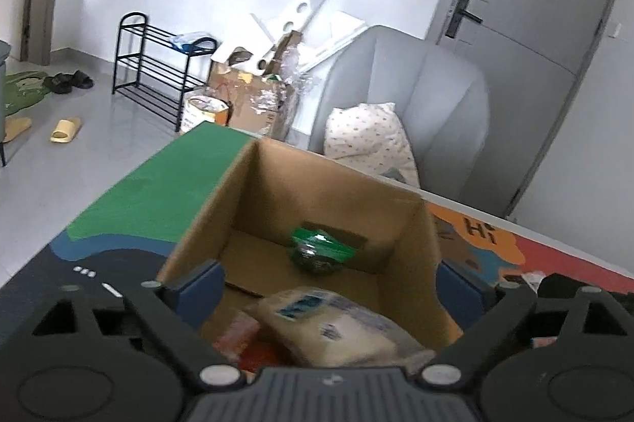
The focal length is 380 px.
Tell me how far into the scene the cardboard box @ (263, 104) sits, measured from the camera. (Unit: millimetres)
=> Close to 1829 millimetres.
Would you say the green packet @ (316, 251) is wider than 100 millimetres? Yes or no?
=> No
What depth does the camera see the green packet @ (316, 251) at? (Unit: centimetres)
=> 31.5 centimetres, roughly.
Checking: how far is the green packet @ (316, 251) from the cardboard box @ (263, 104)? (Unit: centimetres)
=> Just about 160.3 centimetres.
